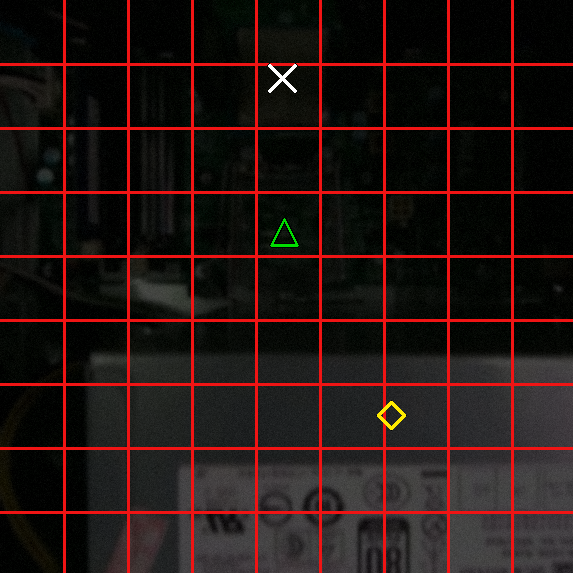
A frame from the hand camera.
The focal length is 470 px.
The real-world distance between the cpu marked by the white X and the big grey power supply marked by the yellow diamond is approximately 11.6 cm.
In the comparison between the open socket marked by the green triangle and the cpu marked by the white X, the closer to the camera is the cpu.
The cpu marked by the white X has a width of 2.8 cm.
